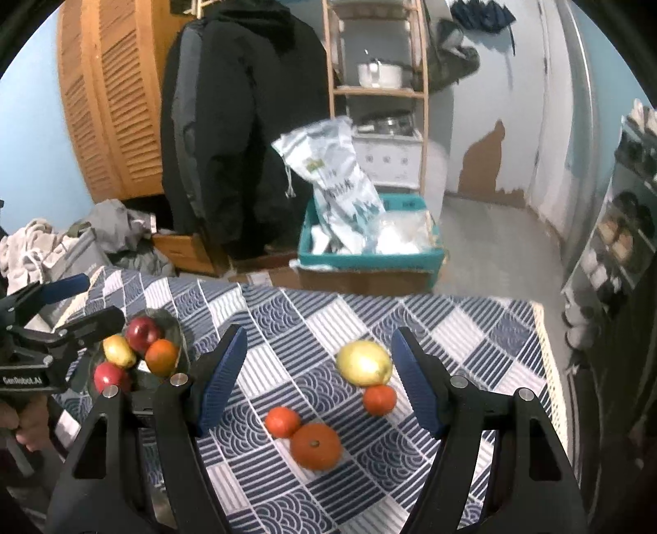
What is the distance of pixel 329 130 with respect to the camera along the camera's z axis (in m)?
0.579

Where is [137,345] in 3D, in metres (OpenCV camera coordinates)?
(-0.328, 0.145, 0.361)

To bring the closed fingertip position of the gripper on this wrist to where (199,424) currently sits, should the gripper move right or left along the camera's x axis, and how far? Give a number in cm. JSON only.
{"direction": "left", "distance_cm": 3.6}

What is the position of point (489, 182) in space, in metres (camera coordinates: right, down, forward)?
(1.155, -0.558, 1.356)

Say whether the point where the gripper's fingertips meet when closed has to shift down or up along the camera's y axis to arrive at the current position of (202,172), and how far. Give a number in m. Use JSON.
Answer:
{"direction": "up", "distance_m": 0.283}

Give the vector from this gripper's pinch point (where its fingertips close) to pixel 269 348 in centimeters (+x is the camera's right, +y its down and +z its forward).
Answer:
(-7.8, 9.7, 25.8)

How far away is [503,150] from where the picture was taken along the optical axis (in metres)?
1.175

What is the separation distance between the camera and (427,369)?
0.262 ft

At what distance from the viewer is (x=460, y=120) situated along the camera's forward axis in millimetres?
1161

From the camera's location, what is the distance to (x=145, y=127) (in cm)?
62.9

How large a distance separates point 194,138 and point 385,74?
0.584m

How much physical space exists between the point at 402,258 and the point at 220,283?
399 millimetres

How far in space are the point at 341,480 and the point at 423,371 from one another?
0.272m

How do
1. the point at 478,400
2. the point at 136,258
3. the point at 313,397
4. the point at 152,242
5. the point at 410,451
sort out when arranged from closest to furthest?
the point at 478,400 < the point at 410,451 < the point at 313,397 < the point at 136,258 < the point at 152,242

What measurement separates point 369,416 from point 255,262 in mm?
709

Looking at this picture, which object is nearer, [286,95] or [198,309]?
[198,309]

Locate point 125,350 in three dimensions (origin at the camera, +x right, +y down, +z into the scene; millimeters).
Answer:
(-358, 158, 354)

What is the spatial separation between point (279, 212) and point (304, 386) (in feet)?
1.695

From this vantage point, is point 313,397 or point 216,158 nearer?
point 313,397

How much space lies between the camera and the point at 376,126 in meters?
0.751

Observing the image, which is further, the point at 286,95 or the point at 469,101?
the point at 469,101

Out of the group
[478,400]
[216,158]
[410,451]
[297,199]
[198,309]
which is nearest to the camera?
[478,400]

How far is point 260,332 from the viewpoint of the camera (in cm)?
40.7

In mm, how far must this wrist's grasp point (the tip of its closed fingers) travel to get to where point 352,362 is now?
206

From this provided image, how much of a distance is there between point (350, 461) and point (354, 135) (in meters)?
0.764

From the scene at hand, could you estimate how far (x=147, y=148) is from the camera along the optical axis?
688 mm

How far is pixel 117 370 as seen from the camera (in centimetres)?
30.4
